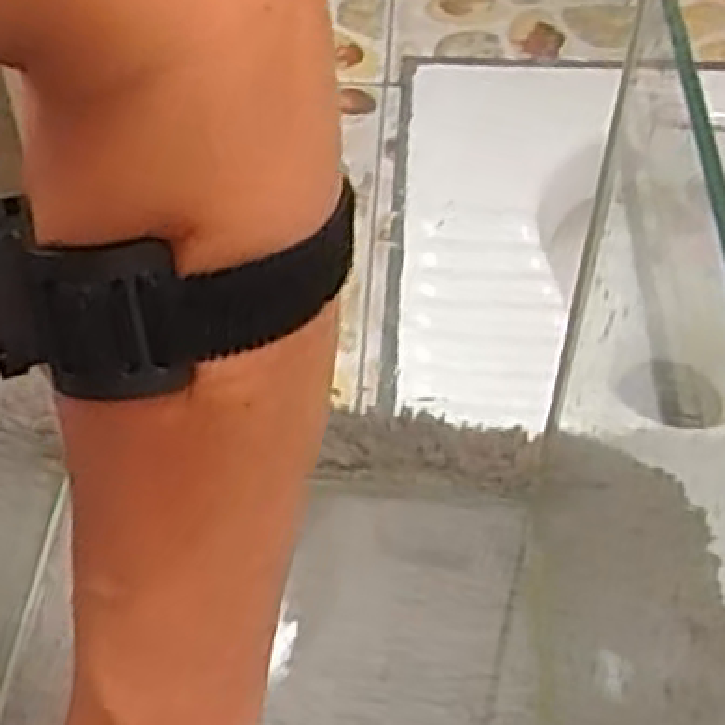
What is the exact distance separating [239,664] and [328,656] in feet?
0.709

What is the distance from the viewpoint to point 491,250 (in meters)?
0.705

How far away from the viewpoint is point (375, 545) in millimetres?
553

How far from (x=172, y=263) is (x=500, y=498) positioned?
14.32 inches

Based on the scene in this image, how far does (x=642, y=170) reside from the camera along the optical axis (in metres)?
0.754

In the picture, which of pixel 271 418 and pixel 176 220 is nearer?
pixel 176 220

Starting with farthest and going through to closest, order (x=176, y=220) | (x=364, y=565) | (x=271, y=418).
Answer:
(x=364, y=565)
(x=271, y=418)
(x=176, y=220)

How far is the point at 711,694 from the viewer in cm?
51.5

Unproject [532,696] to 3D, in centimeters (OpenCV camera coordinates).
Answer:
(7.1, 14.0, 51.1)

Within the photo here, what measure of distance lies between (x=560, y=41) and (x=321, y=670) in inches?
20.36

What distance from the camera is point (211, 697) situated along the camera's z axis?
0.305 meters

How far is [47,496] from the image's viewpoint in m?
0.557

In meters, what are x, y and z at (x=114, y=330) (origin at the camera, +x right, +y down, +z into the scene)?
(-0.054, -0.007, 0.242)

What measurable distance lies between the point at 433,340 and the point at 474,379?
36 mm

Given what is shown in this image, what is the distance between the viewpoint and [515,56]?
82.0cm

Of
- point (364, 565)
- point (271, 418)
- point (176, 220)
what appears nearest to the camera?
point (176, 220)

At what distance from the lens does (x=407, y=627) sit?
0.528 m

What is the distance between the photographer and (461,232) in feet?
2.339

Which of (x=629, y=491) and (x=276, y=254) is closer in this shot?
(x=276, y=254)

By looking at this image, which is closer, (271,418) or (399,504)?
(271,418)

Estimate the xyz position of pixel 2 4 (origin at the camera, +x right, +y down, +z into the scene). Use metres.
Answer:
(-0.062, -0.062, 0.186)

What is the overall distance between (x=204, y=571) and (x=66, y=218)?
3.78 inches

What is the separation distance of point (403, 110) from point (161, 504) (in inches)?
22.12
